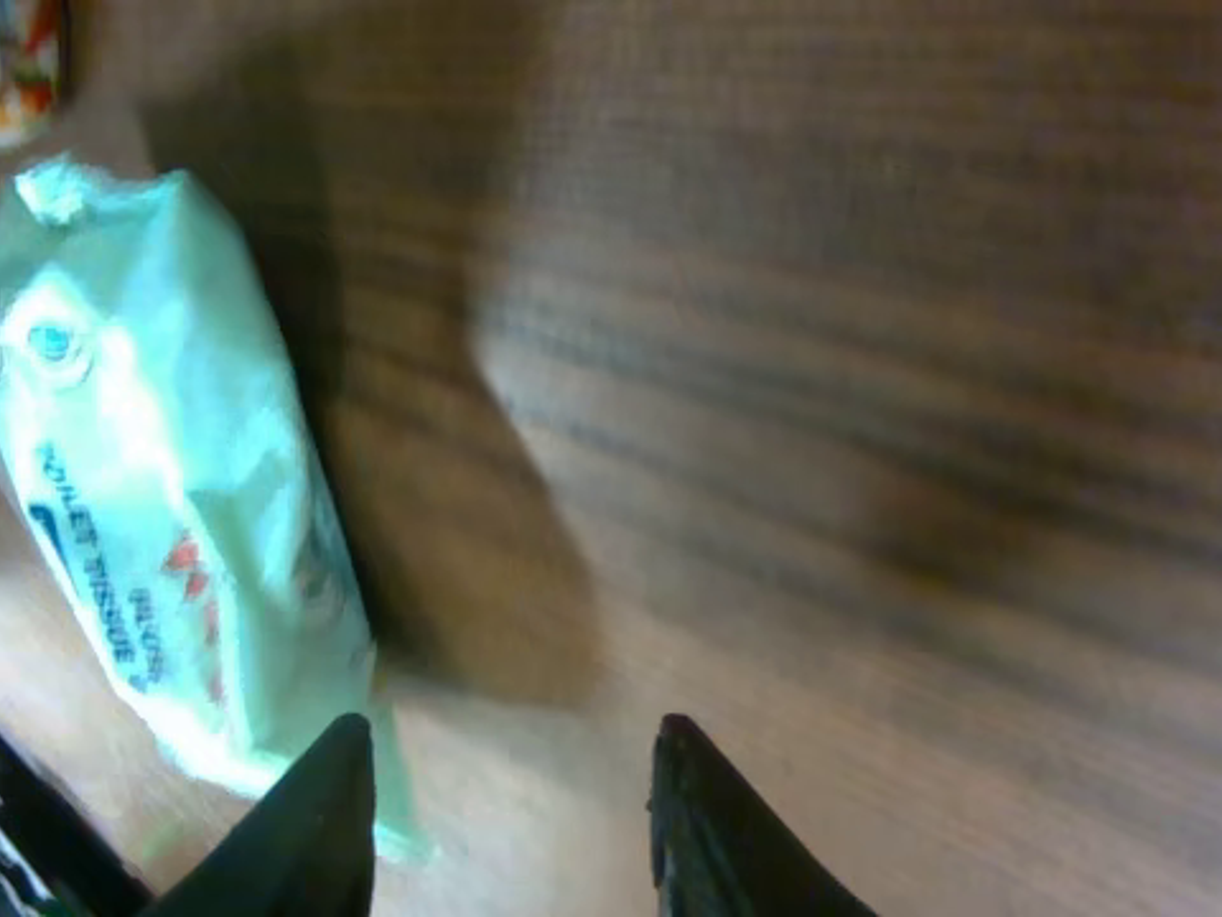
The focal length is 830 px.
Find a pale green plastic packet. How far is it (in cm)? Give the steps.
Position in the image: (156, 449)
Edge pixels: (51, 565), (321, 481)
Size in the image = √((321 − 51)² + (565 − 481)²) = 283 px
Physical size ≈ 4.6 cm
Distance from the camera = focal length × physical size ÷ size in the image = 830 × 4.6 ÷ 283 = 13.5 cm
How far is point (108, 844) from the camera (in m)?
0.41
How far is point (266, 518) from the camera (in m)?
0.13
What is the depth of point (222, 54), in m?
0.13
